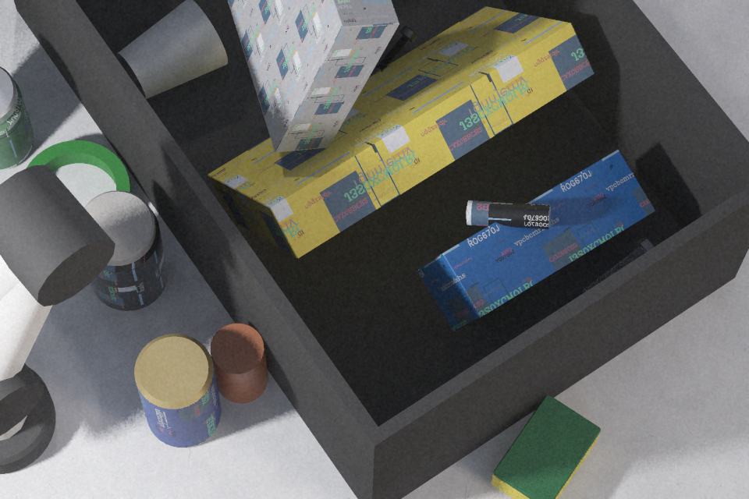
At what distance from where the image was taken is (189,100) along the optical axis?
1.99m

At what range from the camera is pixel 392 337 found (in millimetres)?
1908

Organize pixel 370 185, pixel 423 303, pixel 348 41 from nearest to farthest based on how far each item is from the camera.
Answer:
pixel 348 41
pixel 370 185
pixel 423 303

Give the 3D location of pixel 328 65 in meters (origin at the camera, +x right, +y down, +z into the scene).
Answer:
(-0.037, -0.148, 1.708)

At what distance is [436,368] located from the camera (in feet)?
6.23

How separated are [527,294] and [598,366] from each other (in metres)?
0.09

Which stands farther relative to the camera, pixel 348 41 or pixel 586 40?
pixel 586 40

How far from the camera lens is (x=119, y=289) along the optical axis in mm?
1861

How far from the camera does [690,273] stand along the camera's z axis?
1812 mm

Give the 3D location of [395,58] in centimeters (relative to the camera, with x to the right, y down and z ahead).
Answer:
(2.0, -18.1, 201.2)

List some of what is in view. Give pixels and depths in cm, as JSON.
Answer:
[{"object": "can", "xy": [178, 390], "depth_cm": 176.2}, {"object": "box", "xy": [536, 251], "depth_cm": 181.2}]

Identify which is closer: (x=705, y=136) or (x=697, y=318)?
(x=705, y=136)

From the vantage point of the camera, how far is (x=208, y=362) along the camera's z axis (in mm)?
1773

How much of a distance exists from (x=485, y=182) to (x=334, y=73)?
28.9 cm

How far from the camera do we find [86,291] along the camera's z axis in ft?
6.31

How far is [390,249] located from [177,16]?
11.39 inches

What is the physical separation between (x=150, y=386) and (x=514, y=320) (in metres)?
0.35

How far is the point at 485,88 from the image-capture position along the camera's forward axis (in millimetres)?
1815
